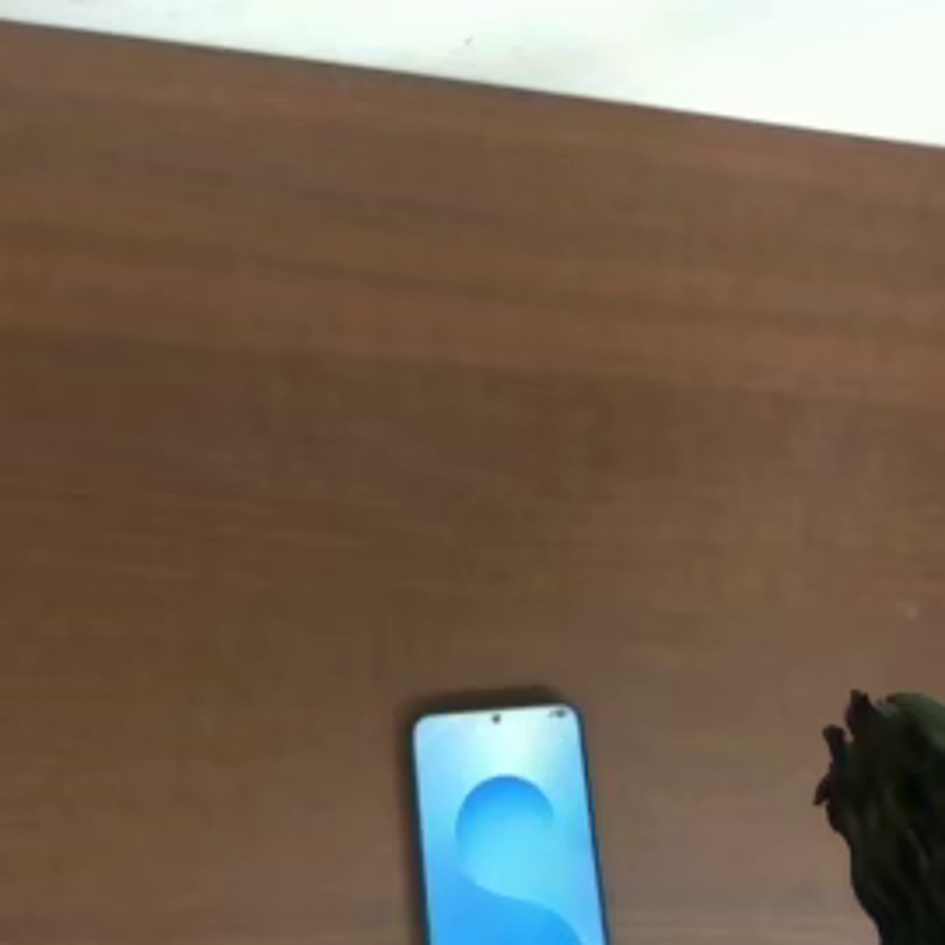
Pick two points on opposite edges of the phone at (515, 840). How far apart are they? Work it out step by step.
Physical span ≈ 7.2 cm
Edge pixels: (422, 849), (593, 834)
Span in pixels = √((593 − 422)² + (849 − 834)²) = 172 px
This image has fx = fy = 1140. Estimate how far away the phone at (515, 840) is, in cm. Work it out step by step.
Depth = focal length × physical span ÷ span in pixels = 1140 × 7.2 ÷ 172 = 47.7 cm
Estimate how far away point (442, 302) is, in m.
0.54
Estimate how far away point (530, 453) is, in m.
0.53
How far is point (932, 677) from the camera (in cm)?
53.1
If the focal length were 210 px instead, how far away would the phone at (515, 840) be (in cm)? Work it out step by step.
Depth = focal length × physical span ÷ span in pixels = 210 × 7.2 ÷ 172 = 8.8 cm
